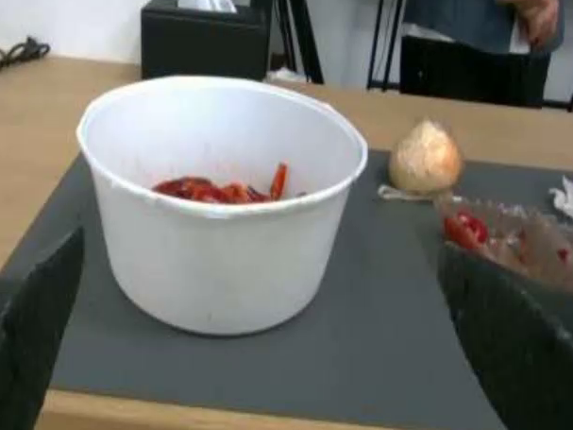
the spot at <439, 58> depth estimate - 121.5 centimetres.
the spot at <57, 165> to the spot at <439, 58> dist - 98.1 centimetres.
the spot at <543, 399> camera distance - 9.2 centimetres.
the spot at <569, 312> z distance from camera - 9.4 centimetres.
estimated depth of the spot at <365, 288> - 40.7 centimetres.
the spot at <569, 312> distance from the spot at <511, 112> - 88.1 centimetres.
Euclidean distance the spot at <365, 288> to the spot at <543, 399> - 31.6 centimetres.
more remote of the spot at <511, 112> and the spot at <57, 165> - The spot at <511, 112>.
